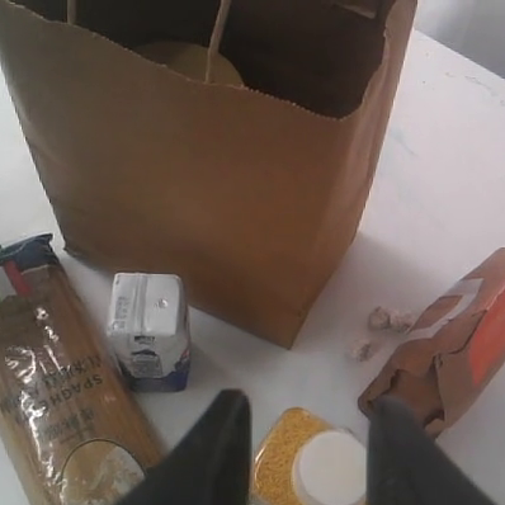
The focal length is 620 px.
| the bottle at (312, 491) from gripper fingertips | 187 mm |
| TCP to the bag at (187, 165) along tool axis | 226 mm |
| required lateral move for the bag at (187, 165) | Left |
